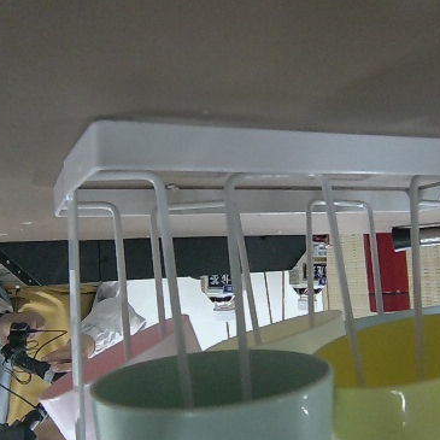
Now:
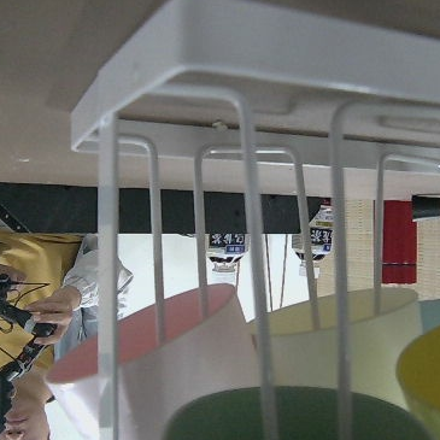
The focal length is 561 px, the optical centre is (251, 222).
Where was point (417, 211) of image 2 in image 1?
[398, 242]
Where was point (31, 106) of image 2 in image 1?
[22, 185]
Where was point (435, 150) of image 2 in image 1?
[365, 192]
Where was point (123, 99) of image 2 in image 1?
[76, 183]
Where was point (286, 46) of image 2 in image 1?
[168, 148]
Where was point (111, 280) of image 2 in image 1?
[78, 312]
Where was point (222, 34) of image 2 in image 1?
[123, 145]
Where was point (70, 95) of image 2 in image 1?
[49, 176]
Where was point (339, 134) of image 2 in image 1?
[232, 196]
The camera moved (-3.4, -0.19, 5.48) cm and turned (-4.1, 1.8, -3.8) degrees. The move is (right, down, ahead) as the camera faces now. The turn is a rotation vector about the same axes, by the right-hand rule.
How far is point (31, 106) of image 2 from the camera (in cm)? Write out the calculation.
In image 1: (22, 185)
Lens distortion: small
With the camera's turn undone = (22, 185) rotated by (4.1, -1.8, 3.8) degrees = (4, 128)
Parallax in x = 4 − 31 = -27 px
Pixels from centre = 4 − 251 = -247 px
Depth = (focal length × move right − pixels from centre × move ahead) / parallax = (561 × (-3.4) − (-247) × 5.48) / (-27) = (-1907.4 − (-1353.56)) / (-27) = -553.84 / (-27) = 20.5 cm
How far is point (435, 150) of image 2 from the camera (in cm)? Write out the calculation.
In image 1: (365, 192)
Lens distortion: small
With the camera's turn undone = (365, 192) rotated by (4.1, -1.8, 3.8) degrees = (350, 159)
Parallax in x = 350 − 435 = -85 px
Pixels from centre = 350 − 251 = 99 px
Depth = (focal length × move right − pixels from centre × move ahead) / parallax = (561 × (-3.4) − 99 × 5.48) / (-85) = (-1907.4 − 542.52) / (-85) = -2449.92 / (-85) = 28.8 cm
